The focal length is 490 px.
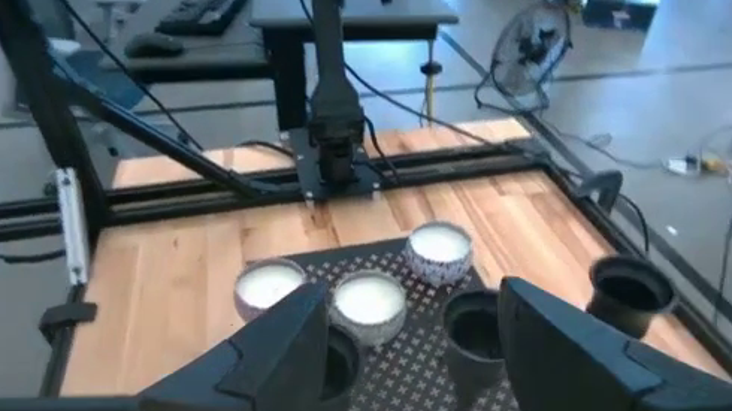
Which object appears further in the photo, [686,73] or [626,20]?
[626,20]

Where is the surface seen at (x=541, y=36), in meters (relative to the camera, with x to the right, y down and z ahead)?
(0.988, -0.950, 2.718)

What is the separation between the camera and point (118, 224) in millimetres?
723

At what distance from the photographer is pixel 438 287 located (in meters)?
0.449

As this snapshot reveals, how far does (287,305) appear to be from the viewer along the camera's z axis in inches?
3.30

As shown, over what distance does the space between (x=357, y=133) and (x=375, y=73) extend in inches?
104.26

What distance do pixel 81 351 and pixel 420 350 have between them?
0.406 m

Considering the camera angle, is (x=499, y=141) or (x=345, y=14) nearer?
(x=499, y=141)

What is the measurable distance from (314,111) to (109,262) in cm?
35.0

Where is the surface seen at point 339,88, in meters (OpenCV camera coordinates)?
(-0.037, -0.166, 0.694)

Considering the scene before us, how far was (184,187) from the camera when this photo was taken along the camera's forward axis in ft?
2.531

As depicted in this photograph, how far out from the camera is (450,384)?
368mm

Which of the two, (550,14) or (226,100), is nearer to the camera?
(550,14)

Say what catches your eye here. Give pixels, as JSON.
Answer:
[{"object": "holders", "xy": [474, 335]}]

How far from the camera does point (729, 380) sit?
20.97 inches

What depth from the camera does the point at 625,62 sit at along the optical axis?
11.551ft

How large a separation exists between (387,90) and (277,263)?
2750 mm

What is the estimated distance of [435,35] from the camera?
110.5cm
